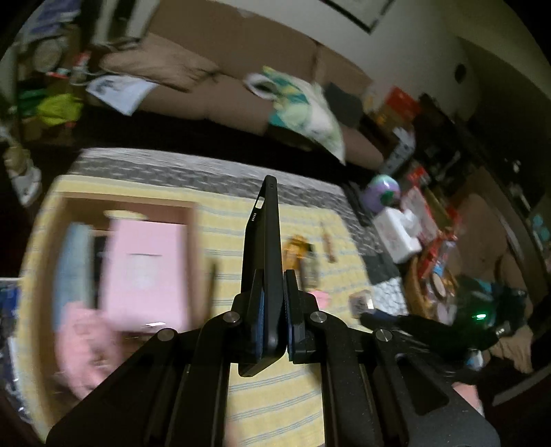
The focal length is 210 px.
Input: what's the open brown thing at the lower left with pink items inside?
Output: It's an open box with several items in it.
Input: What's the camera depth reading for point (x=445, y=216) in inches? Round it.
Output: approximately 21 in
Input: Which one is more distant from the lens: point (x=398, y=161) or point (x=102, y=224)?
Output: point (x=398, y=161)
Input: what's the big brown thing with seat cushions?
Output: It's a sofa.
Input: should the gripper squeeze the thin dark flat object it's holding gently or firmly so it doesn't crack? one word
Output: Gently
Input: From the camera, how far is the cardboard box seen at (x=193, y=220) in inches? Round it.
Output: approximately 11 in
